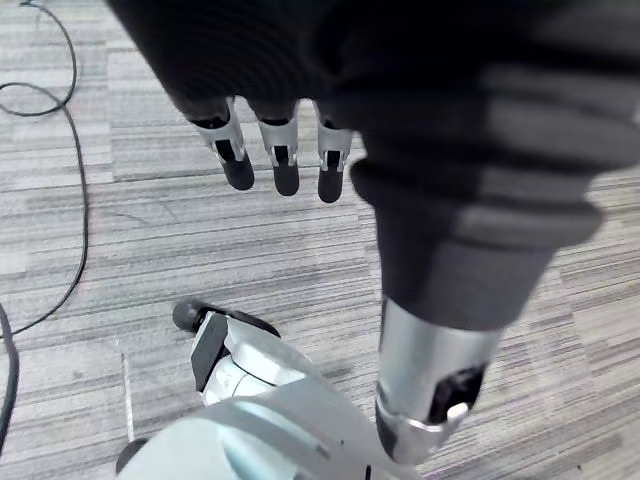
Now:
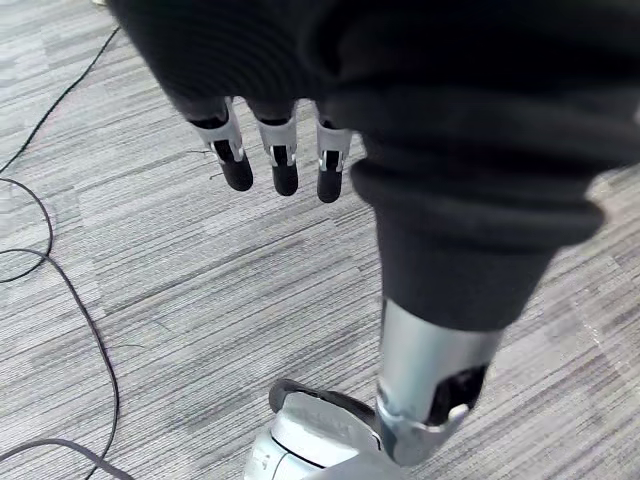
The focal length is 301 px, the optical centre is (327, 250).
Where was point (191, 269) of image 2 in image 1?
[206, 166]
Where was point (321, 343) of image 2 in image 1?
[308, 270]
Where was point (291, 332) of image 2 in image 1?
[285, 252]
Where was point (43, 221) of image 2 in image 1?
[67, 68]
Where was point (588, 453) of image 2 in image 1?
[490, 416]
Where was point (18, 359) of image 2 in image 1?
[14, 195]
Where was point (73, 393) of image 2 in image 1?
[65, 243]
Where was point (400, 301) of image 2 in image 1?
on the gripper
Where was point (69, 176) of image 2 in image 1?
[103, 30]
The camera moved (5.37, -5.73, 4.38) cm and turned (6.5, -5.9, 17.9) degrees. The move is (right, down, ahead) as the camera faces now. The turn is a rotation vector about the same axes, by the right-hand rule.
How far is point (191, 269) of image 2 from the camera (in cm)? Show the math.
Match in image 1: (206, 166)
Lens distortion: small
With the camera's turn undone = (206, 166) rotated by (-6.5, 5.9, -17.9) degrees = (229, 238)
Disparity in x = 229 - 191 = 38 px
Pixels from centre = 229 - 327 = -98 px
Depth = (focal length * move right - pixels from centre * move ahead) / disparity = (301 * 5.37 - (-98) * 4.38) / 38 = (1616.37 - (-429.24)) / 38 = 2045.61 / 38 = 53.8 cm
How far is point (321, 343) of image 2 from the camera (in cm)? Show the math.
Match in image 1: (308, 270)
Lens distortion: small
With the camera's turn undone = (308, 270) rotated by (-6.5, 5.9, -17.9) degrees = (351, 304)
Disparity in y = 304 - 343 = -39 px
Pixels from centre = 304 - 250 = 54 px
Depth = (focal length * move down - pixels from centre * move ahead) / disparity = (301 * (-5.73) - 54 * 4.38) / (-39) = (-1724.73 - 236.52) / (-39) = -1961.25 / (-39) = 50.3 cm
